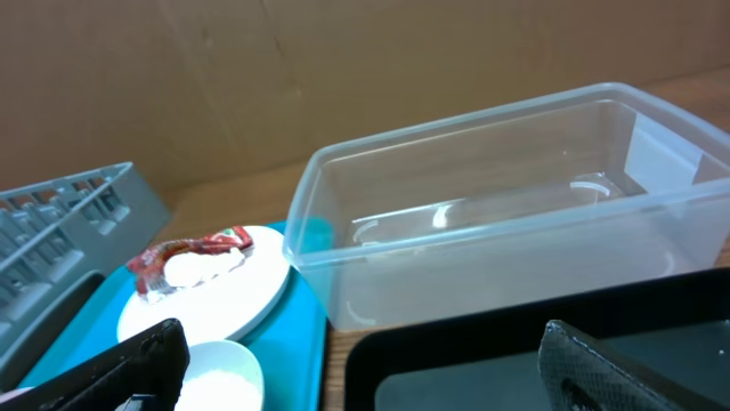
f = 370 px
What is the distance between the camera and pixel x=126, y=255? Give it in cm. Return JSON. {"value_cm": 51.0}
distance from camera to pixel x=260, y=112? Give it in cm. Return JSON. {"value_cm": 60.6}
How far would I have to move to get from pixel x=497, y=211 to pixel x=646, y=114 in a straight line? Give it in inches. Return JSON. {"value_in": 6.1}
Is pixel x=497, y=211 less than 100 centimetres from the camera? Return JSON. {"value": true}
